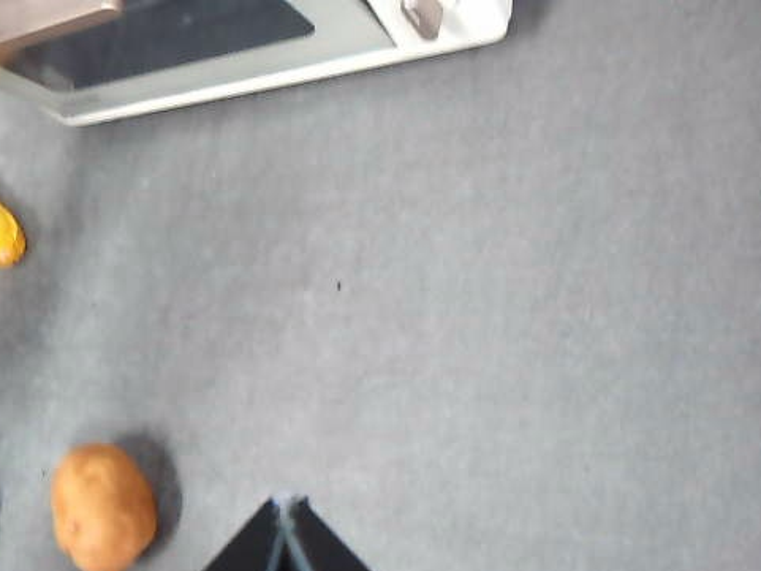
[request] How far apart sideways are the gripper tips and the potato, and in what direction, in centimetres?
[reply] 11.7 centimetres left, roughly.
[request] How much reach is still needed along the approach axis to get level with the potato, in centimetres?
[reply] Still 27.3 centimetres.
